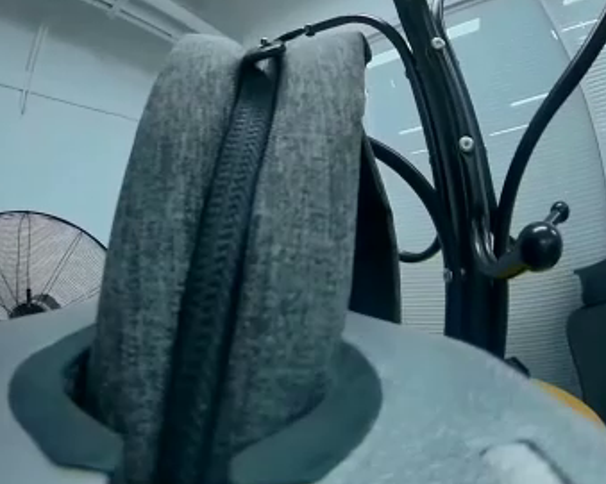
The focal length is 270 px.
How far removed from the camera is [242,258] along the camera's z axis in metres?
0.071

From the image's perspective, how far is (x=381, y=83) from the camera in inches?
51.22

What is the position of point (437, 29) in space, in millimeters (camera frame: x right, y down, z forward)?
(136, -171, 199)

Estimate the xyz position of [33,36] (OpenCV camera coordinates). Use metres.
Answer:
(-1.435, -1.075, 0.684)

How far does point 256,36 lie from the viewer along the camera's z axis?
1522mm

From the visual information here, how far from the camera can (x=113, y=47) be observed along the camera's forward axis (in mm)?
1162

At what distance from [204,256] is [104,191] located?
1.665 m

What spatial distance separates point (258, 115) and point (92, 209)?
64.21 inches

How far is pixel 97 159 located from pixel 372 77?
1.651 m

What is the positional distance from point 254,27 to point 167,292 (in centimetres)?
209.9

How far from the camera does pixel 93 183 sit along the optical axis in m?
1.211

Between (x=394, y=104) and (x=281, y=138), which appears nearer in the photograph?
(x=281, y=138)

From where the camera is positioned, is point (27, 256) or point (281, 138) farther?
point (27, 256)

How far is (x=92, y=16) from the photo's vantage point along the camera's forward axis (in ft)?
3.155

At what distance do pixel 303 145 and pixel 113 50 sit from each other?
203.0 centimetres

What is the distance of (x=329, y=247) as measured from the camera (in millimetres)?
75

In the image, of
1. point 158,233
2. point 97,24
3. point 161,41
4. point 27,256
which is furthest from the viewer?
point 161,41

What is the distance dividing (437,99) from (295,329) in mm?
226

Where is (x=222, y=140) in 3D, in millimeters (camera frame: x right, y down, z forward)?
(-21, -27, 68)

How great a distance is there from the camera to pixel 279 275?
71 mm

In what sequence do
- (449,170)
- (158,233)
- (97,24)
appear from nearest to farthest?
(158,233) → (449,170) → (97,24)

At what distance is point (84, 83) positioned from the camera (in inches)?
41.33

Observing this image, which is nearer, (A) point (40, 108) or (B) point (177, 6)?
(A) point (40, 108)
